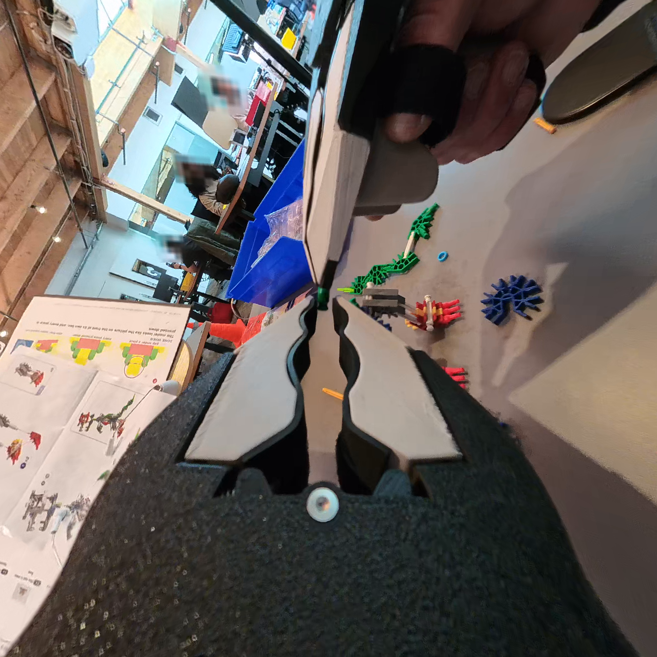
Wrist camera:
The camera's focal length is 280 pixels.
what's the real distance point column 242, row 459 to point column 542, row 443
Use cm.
17.9 cm.

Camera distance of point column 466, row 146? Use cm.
15.0 cm.

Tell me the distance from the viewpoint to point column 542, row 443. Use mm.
161 mm.

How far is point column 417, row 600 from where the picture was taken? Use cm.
4.1 cm.

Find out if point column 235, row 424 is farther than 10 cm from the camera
No.

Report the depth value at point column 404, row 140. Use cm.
11.5 cm.

